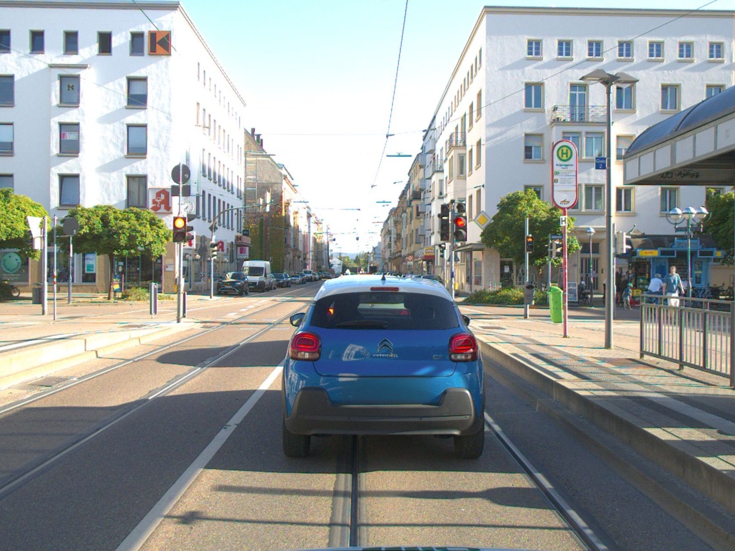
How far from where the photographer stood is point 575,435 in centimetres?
693

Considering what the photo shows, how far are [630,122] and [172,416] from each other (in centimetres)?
4603

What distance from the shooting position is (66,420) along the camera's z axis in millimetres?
7789

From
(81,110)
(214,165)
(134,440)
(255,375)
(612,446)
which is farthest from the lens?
(214,165)

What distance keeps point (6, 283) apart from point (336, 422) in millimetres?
42531

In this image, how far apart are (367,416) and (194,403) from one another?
3694 mm

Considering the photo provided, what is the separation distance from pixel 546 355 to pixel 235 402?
4793mm

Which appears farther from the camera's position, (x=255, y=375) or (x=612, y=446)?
(x=255, y=375)

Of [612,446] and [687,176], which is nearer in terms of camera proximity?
[612,446]

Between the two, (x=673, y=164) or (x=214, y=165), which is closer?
(x=673, y=164)

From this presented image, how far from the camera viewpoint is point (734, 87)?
6480mm

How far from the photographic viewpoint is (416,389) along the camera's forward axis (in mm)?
5779

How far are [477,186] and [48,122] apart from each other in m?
28.5

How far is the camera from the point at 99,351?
13373 mm

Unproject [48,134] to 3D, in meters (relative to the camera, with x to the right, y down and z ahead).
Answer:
(-20.49, -8.61, 47.95)

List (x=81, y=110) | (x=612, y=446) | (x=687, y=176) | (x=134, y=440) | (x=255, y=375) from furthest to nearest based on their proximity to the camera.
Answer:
(x=81, y=110) → (x=255, y=375) → (x=687, y=176) → (x=134, y=440) → (x=612, y=446)

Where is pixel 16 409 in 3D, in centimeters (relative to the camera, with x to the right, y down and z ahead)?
(-396, 144, 846)

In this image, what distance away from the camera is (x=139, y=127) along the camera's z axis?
48176 mm

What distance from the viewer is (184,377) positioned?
36.2ft

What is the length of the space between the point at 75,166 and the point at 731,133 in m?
47.3

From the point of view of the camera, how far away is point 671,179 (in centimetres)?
835

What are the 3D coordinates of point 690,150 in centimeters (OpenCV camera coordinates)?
(299, -110, 680)

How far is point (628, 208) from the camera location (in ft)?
161
